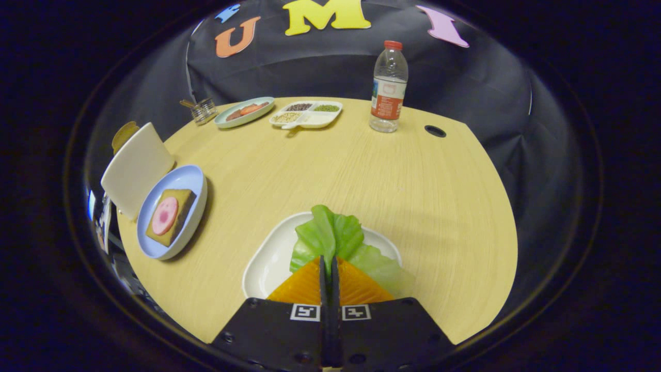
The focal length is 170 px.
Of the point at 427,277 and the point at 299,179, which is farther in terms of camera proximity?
the point at 299,179

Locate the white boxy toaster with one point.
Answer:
(135,168)

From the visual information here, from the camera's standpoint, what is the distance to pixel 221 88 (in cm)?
56.8

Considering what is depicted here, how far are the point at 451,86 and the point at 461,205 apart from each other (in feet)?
1.852

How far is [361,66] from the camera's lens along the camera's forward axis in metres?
0.435

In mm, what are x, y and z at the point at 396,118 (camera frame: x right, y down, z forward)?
(120, -159, 279)

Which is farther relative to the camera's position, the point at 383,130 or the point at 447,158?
the point at 383,130

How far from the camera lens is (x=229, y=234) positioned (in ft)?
0.566

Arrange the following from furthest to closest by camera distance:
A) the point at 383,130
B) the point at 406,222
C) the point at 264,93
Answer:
1. the point at 264,93
2. the point at 383,130
3. the point at 406,222

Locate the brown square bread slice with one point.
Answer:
(181, 204)

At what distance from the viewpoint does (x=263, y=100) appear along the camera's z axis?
454 millimetres

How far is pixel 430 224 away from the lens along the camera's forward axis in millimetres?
162

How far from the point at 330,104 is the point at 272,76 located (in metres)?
0.423

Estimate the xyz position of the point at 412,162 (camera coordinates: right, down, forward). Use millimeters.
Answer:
(121, -48, 238)

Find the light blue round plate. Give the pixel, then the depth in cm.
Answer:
(193, 179), 22.7 cm

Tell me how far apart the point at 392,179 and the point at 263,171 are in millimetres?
198

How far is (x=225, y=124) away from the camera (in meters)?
0.351

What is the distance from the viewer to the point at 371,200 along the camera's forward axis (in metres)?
0.195

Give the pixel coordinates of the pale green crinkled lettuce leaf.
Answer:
[330, 235]

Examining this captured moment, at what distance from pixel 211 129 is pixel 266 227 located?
0.500 meters

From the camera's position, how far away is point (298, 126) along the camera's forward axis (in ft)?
1.159

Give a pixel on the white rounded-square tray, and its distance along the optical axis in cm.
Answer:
(268, 261), 14.6 cm
